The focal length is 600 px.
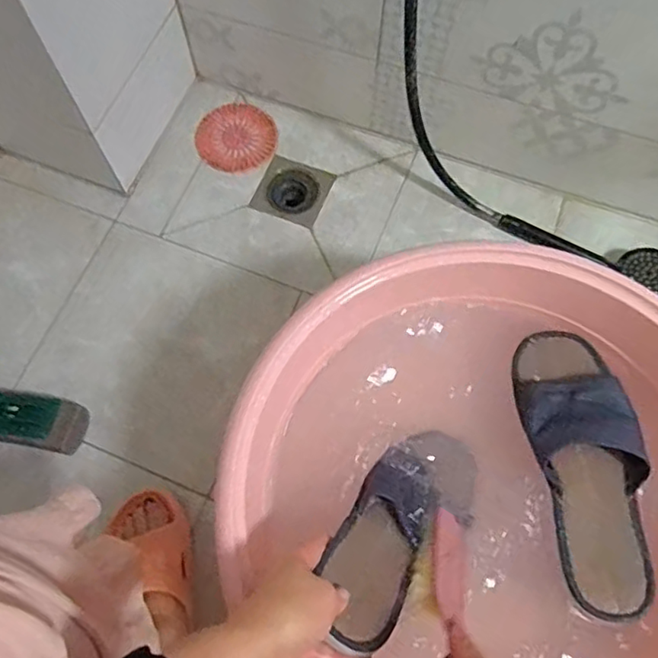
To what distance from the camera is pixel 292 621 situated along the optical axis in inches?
15.59

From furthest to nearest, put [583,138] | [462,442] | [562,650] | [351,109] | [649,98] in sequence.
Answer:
[351,109] > [583,138] > [649,98] > [462,442] > [562,650]

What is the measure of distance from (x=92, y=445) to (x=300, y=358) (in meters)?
0.34

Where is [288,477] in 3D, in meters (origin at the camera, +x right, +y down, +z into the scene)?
(-0.039, 0.141, 0.573)

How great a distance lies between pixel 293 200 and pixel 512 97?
0.33m

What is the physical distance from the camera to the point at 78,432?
74.0cm

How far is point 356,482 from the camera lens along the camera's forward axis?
22.47 inches

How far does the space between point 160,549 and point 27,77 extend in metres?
0.72

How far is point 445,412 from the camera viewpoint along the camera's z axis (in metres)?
0.62

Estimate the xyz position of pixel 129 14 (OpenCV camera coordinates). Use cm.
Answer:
(-25.4, -40.1, 74.0)

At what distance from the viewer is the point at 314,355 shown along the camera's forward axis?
59.8cm

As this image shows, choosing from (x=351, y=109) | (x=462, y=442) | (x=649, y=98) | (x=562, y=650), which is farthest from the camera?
(x=351, y=109)

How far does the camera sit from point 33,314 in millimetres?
815

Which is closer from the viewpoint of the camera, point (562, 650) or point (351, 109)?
point (562, 650)

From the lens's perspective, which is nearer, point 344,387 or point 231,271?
point 344,387

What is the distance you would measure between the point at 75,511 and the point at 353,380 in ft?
0.96

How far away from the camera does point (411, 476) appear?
576 mm

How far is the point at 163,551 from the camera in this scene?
2.179 feet

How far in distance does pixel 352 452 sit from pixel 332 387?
0.223 ft

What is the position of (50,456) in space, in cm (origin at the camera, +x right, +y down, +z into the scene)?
(-35.1, 16.1, 74.1)

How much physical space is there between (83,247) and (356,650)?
2.162ft

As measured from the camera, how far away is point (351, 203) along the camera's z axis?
894mm

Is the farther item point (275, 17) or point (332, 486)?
point (275, 17)
